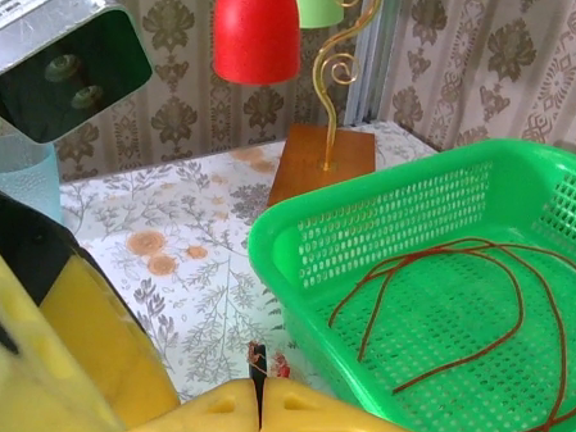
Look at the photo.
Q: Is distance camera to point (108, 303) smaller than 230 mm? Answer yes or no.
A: yes
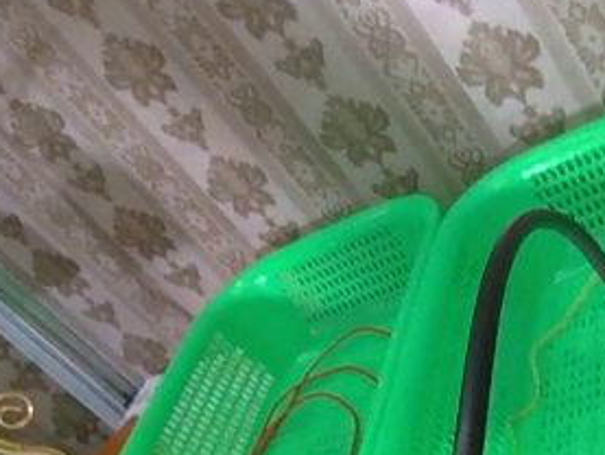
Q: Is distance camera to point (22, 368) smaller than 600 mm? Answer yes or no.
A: no
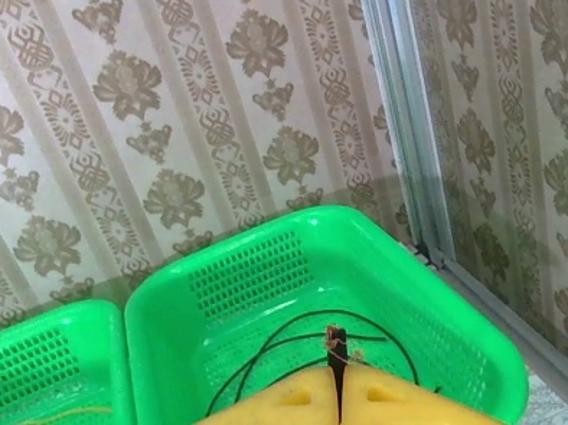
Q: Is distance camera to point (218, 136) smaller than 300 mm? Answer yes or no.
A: no
